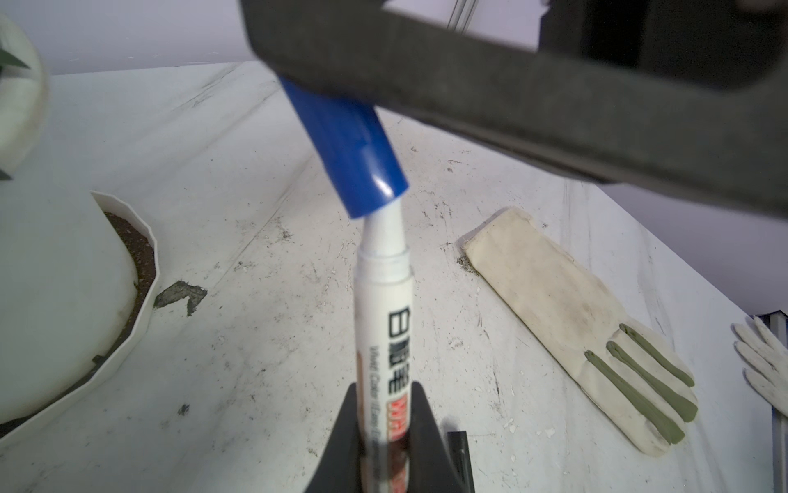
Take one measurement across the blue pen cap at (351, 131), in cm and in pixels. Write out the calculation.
Real size ≈ 1.2 cm
Endpoints: (316, 150), (378, 118)
Apparent size = √((378 − 316)² + (150 − 118)²) = 70 px
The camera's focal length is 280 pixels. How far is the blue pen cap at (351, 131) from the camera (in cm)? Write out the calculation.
Distance from the camera = focal length × real size ÷ apparent size = 280 × 1.2 ÷ 70 = 4.8 cm
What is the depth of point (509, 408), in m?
0.23
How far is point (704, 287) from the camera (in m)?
0.40
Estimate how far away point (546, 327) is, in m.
0.28
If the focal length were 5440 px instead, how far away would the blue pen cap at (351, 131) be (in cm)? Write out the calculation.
Distance from the camera = focal length × real size ÷ apparent size = 5440 × 1.2 ÷ 70 = 93.3 cm
